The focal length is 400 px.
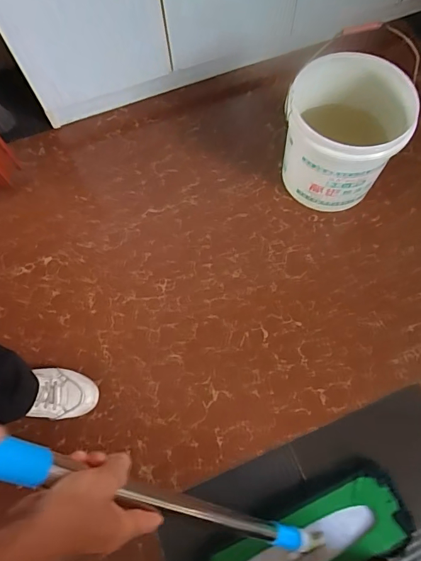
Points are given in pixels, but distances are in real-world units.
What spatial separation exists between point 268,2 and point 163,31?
26.5 cm

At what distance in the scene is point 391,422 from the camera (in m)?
0.842

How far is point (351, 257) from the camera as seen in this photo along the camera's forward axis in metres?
0.945

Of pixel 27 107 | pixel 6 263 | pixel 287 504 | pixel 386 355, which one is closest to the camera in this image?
pixel 287 504

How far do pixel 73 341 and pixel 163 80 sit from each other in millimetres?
737

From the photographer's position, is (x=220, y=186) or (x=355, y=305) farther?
(x=220, y=186)

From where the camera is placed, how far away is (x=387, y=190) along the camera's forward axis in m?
1.006

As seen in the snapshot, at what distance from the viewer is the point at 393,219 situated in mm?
981

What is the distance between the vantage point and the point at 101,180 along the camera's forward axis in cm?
105.1

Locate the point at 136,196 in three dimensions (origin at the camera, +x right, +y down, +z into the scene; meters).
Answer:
(-0.193, -0.220, 1.029)

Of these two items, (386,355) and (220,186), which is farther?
(220,186)

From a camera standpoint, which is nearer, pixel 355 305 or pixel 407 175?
pixel 355 305

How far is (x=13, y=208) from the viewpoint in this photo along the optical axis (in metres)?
1.036

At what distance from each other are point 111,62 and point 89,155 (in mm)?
247

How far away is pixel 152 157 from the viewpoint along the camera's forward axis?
1.074 m

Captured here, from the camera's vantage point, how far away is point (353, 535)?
0.726m

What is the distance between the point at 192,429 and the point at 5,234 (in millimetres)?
657

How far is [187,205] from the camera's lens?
1018mm

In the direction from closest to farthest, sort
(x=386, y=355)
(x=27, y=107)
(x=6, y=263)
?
1. (x=386, y=355)
2. (x=6, y=263)
3. (x=27, y=107)

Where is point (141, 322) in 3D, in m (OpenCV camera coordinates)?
(-0.156, 0.094, 0.913)

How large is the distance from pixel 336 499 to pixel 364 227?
0.589m

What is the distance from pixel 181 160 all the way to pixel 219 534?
0.847 metres

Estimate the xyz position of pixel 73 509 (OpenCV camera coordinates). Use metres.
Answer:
(-0.098, 0.164, 0.300)
